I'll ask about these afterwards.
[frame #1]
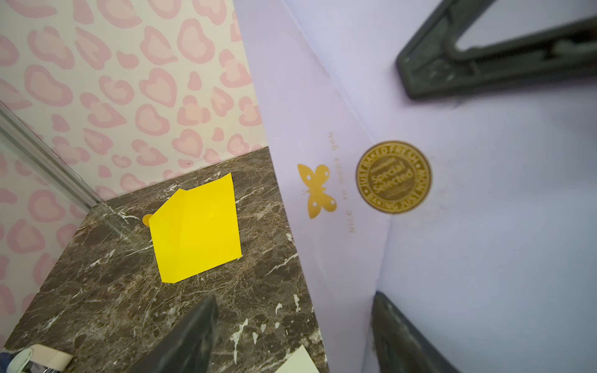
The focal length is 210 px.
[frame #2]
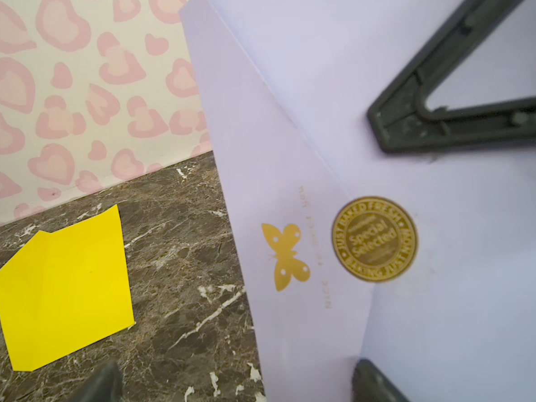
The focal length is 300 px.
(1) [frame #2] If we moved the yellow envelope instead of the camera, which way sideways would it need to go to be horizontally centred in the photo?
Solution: right
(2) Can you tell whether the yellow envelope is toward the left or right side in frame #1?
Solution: left
